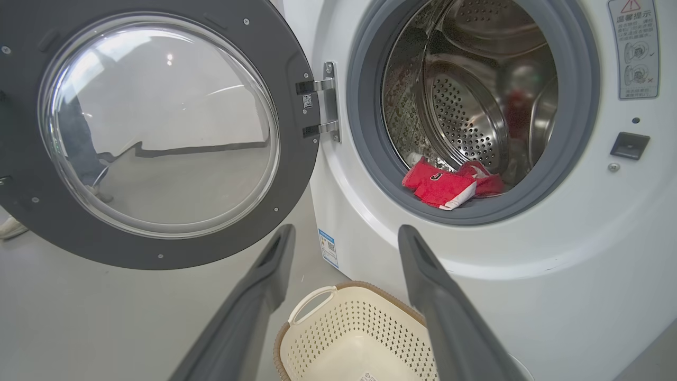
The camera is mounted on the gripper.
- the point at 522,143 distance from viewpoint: 0.58 metres
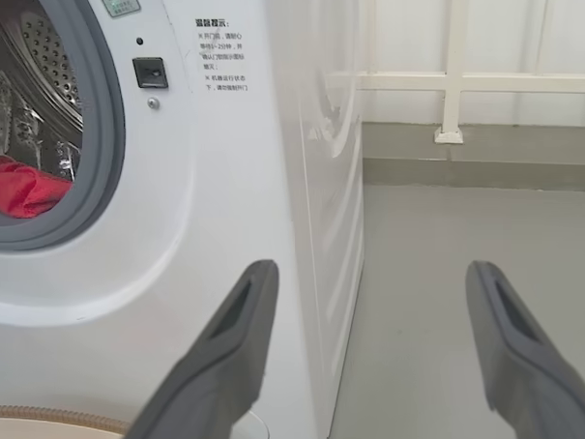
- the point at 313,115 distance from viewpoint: 0.43 metres
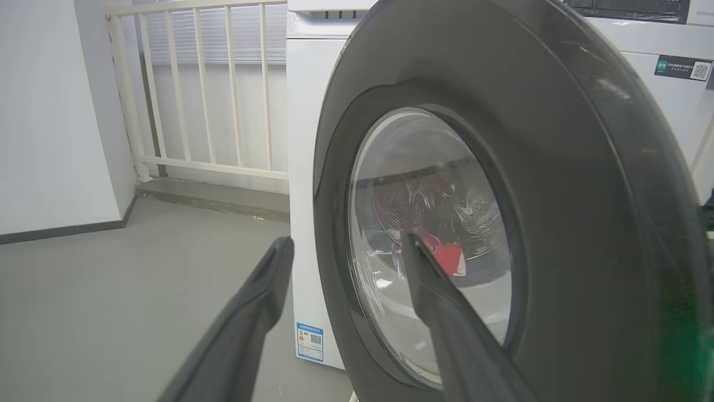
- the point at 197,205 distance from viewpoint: 1.60 metres
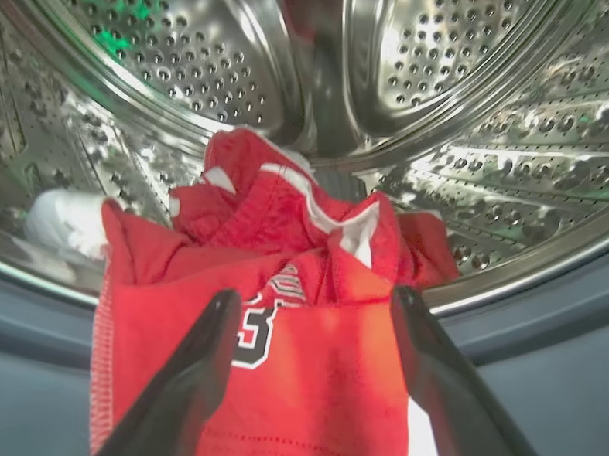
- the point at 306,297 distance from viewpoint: 0.15 metres
